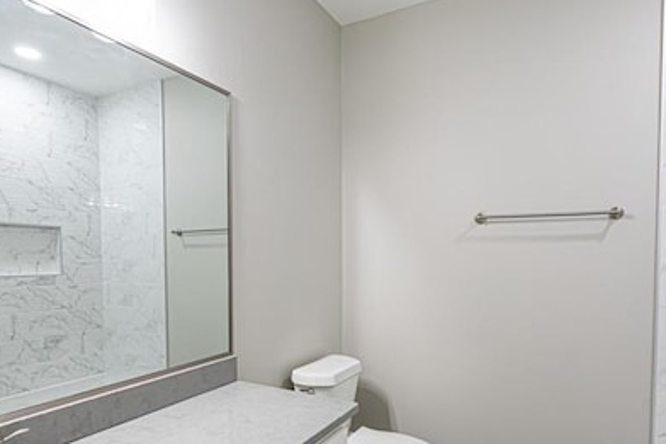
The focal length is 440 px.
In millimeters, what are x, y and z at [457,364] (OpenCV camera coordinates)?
(639, 742, 2171)

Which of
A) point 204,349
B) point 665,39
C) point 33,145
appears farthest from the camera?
point 665,39

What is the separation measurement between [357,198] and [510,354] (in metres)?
1.15

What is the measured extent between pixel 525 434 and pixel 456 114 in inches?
63.0

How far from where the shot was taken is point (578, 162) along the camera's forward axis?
79.0 inches

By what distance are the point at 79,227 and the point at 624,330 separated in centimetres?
211

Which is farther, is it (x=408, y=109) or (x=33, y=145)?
(x=408, y=109)

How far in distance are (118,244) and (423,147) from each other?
1.60 meters

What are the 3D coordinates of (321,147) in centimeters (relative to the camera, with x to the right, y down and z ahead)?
(-6, -38, 239)

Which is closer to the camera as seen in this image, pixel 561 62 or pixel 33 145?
pixel 33 145

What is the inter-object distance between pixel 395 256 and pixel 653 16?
1487 millimetres

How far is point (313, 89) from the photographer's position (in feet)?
7.67

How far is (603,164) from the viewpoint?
6.42 ft

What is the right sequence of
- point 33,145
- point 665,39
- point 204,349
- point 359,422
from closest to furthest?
point 33,145, point 204,349, point 665,39, point 359,422

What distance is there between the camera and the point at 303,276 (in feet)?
7.05

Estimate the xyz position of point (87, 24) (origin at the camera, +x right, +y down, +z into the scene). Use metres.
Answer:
(-0.67, -0.53, 1.26)

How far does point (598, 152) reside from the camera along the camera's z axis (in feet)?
6.47

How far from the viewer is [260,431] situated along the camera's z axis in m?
1.14

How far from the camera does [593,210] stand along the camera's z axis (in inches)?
76.6

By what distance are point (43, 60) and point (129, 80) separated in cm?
25

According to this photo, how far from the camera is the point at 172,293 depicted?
1480mm

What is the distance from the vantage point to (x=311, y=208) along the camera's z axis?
2.25 metres
